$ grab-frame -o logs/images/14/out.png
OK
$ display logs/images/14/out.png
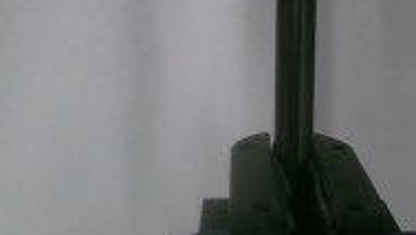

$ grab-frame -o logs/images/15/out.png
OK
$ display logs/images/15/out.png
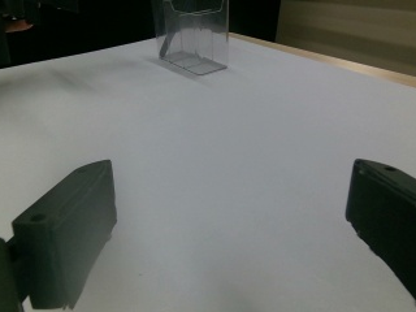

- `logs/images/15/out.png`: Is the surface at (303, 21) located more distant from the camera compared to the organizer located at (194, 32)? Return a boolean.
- True
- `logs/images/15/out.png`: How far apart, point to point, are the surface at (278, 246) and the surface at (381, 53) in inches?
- Approx. 59.5 inches.
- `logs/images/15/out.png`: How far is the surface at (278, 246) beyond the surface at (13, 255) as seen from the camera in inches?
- Approx. 4.6 inches.
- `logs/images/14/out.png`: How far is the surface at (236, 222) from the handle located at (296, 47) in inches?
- Approx. 1.5 inches.
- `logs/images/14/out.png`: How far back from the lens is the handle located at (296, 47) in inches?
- Approx. 3.7 inches.
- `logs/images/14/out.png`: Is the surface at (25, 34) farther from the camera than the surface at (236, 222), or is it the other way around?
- The surface at (25, 34).
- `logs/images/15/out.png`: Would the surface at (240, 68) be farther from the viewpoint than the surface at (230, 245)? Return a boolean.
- True
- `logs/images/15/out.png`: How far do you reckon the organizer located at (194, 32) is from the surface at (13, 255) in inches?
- Approx. 15.0 inches.
